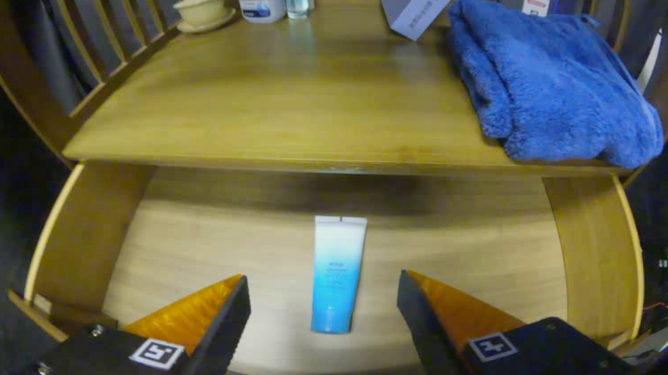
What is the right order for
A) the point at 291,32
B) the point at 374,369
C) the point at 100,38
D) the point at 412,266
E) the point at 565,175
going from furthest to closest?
the point at 100,38
the point at 291,32
the point at 412,266
the point at 374,369
the point at 565,175

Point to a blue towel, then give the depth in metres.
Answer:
[549, 78], 0.139 metres

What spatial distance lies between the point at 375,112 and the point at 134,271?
30.9cm

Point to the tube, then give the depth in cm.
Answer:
[339,272], 24.3 cm

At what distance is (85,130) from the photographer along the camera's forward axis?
0.209 meters

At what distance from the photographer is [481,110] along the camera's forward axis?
0.574ft

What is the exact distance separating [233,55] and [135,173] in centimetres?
19.3

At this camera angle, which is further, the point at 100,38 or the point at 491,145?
the point at 100,38

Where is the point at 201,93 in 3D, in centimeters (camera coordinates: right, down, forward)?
(-11.9, -9.6, 23.0)

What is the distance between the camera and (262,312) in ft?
0.787

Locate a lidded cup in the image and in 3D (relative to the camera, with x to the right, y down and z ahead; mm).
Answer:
(203,5), at (-167, -266, 277)

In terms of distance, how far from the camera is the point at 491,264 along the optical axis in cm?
25.4

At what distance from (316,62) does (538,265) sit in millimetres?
329

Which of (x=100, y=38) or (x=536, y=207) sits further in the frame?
(x=100, y=38)

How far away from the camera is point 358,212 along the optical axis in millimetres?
296

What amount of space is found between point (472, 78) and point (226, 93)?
200 millimetres

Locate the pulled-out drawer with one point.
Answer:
(599, 256)

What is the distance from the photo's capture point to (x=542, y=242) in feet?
0.847

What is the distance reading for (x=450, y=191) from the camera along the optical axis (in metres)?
0.305

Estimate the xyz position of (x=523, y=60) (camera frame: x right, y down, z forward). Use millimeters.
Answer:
(129, -95, 147)

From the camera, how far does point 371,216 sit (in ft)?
0.960

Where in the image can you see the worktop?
[283,98]
